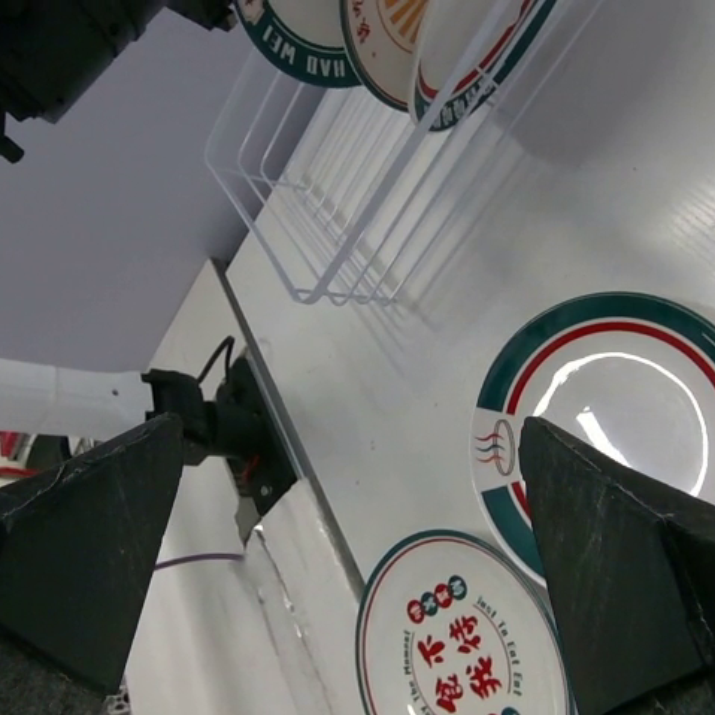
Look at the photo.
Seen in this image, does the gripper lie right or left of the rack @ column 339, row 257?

Right.

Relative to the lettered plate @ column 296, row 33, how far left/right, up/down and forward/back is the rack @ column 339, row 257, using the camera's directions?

3.1 centimetres to the right; 16.2 centimetres down; 2.2 centimetres forward.

